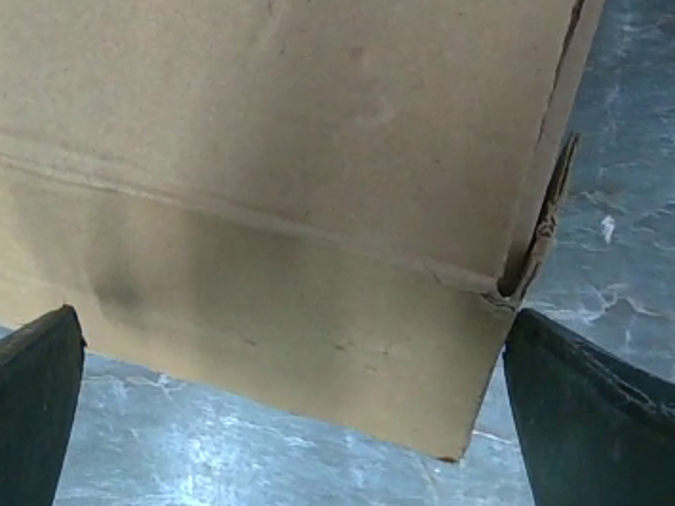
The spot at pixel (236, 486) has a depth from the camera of 24.0 cm.
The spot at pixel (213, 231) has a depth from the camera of 12.6 cm.
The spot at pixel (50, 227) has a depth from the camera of 13.5 cm.
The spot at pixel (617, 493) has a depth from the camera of 10.0 cm.
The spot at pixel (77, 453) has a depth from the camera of 25.5 cm.
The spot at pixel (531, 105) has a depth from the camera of 10.5 cm.
